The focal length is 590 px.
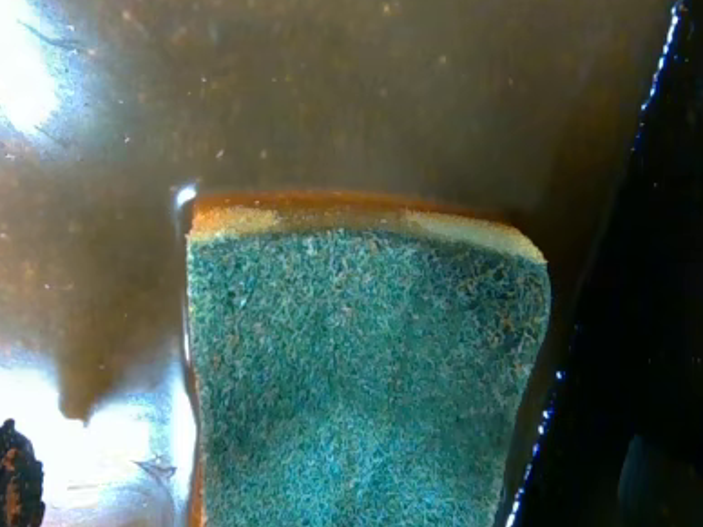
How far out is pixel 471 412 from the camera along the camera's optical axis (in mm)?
104

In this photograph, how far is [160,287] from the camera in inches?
4.16

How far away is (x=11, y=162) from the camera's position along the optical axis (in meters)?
0.095

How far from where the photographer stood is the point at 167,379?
11.1cm

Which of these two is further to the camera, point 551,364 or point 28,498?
point 551,364

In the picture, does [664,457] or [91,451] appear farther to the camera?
[91,451]

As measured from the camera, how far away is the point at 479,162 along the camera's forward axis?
10.8cm

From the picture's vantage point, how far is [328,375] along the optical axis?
0.319 feet

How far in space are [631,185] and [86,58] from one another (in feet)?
0.317

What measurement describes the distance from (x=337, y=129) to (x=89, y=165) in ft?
0.140

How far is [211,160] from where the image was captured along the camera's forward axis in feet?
0.329

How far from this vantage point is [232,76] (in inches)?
3.82

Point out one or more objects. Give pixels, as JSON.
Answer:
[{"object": "sponge", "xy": [366, 401]}]

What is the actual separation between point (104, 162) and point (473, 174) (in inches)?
2.56

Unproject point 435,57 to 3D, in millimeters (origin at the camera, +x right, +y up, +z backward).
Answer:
(14, 36, -101)

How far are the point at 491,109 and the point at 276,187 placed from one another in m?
0.041

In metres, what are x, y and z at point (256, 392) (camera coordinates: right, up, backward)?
(-0.016, -0.021, -0.096)

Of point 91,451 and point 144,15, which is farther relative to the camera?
point 91,451
